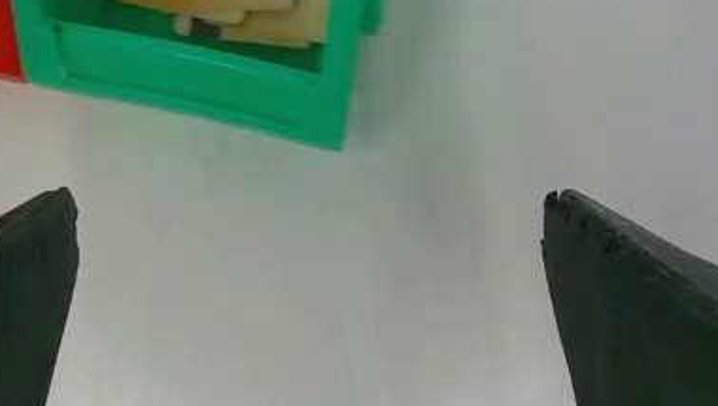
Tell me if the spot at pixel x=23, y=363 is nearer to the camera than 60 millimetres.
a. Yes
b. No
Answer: b
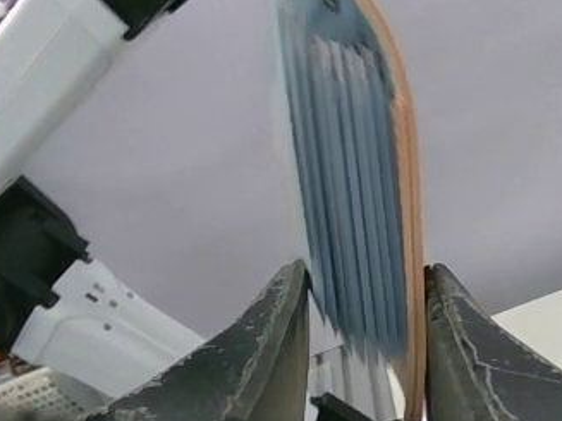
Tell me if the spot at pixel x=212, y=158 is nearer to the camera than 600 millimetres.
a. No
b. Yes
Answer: a
